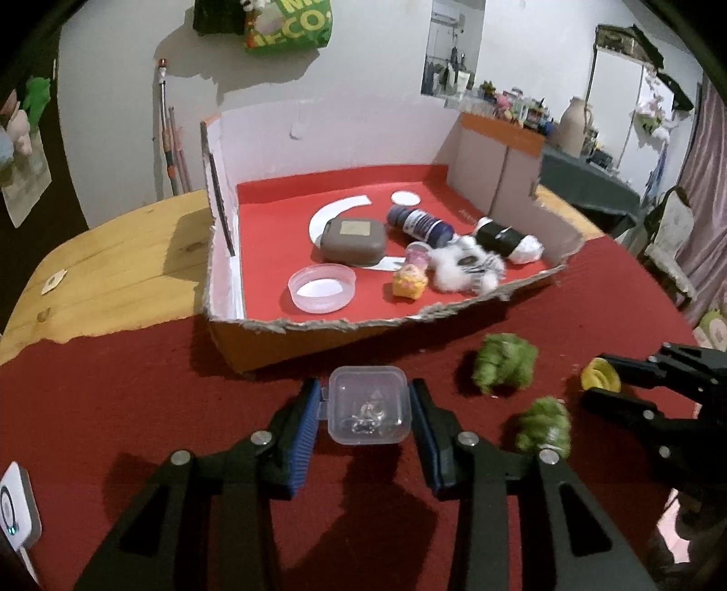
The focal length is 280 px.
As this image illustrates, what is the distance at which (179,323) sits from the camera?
0.159 meters

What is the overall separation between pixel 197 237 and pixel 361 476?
0.257 meters

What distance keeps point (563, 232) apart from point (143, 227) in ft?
1.514

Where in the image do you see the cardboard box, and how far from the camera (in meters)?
(272,345), 0.120 meters

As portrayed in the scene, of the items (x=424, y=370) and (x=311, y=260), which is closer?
(x=424, y=370)

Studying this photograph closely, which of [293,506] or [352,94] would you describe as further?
[352,94]

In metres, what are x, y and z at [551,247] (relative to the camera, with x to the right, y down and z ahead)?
(0.178, -0.065, 0.216)

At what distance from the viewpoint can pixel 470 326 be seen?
0.573 feet

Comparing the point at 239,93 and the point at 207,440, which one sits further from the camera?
the point at 239,93

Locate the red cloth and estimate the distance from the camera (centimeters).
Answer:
(136, 409), 11.5 centimeters

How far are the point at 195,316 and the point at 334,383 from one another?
4.57 inches

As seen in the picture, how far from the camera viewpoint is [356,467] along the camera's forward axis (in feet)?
0.374

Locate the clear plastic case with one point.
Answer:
(368, 404)

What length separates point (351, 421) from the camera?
0.109 metres

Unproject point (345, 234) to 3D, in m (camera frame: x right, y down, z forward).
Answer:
(-0.014, -0.059, 0.197)

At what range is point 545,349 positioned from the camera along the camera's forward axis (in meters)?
0.165

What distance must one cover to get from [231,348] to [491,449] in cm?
11.4

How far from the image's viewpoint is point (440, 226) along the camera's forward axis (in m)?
0.207

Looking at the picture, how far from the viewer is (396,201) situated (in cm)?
28.6

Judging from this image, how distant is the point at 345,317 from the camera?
16.1 centimetres
